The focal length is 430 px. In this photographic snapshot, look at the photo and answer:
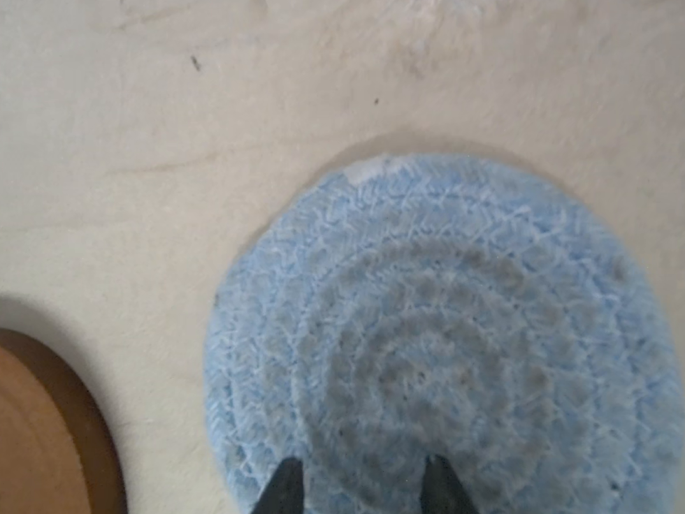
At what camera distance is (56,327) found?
0.452 ft

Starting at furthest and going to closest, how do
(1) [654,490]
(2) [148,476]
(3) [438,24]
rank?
1. (2) [148,476]
2. (3) [438,24]
3. (1) [654,490]

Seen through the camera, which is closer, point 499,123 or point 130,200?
point 499,123

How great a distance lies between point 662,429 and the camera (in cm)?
8.3

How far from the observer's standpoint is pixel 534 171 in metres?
0.10

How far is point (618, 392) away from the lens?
85 mm

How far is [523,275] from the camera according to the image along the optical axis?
0.09 m

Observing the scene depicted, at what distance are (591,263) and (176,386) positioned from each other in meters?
0.11

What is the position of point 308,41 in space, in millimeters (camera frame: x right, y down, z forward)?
(-9, -54, 115)

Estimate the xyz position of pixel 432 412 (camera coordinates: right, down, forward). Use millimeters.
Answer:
(21, 32, 97)

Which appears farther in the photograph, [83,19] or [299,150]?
[83,19]

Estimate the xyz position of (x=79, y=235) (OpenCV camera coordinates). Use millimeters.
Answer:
(-80, -6, 136)

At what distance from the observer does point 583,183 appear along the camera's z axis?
0.307 ft

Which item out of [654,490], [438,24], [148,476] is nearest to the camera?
[654,490]

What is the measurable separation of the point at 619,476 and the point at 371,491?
0.05 metres

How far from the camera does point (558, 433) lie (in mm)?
89

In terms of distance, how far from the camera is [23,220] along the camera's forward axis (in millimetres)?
143

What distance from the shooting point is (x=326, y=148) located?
112mm

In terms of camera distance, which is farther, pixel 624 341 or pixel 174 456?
pixel 174 456

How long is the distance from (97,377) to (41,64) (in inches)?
3.78

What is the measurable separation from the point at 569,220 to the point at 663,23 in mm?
46

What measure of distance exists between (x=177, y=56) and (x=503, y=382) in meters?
0.12

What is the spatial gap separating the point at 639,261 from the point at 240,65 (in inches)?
4.33
